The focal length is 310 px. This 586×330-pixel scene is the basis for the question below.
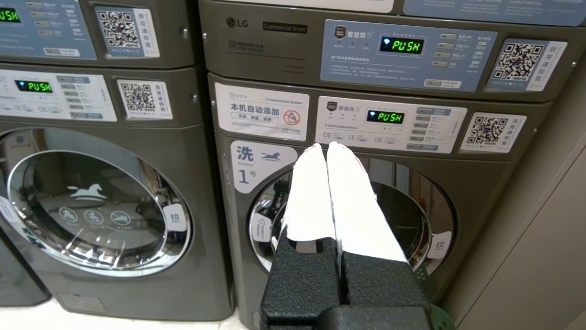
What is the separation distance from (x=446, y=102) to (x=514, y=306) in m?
0.744

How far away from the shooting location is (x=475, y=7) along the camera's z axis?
486mm

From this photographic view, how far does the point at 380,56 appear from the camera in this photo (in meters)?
0.543

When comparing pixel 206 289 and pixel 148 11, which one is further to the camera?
pixel 206 289

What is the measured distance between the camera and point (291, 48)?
0.556 metres

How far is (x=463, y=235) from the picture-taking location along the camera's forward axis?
2.674 feet

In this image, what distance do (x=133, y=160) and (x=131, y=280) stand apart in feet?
1.684

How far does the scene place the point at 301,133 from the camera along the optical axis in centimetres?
65.7

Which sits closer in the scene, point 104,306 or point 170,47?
point 170,47

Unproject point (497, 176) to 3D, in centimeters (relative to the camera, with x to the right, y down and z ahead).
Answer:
(45.9, 2.6, 69.3)

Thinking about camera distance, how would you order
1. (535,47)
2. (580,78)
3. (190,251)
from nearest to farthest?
(535,47)
(580,78)
(190,251)

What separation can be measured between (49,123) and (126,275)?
552 mm

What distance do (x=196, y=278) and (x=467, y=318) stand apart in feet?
2.953

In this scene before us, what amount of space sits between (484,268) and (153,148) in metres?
0.954

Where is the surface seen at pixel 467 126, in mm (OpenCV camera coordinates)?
(345, -76, 612)

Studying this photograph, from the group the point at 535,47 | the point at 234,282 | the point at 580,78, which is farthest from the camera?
the point at 234,282

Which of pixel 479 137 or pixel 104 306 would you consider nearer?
pixel 479 137

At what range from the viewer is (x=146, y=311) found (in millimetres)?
1178

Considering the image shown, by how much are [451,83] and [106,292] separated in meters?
1.243

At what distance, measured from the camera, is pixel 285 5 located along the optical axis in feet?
1.692

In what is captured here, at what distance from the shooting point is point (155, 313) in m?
1.187

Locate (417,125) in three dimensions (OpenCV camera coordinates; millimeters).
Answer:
(244, -79, 615)

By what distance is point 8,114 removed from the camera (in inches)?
27.63
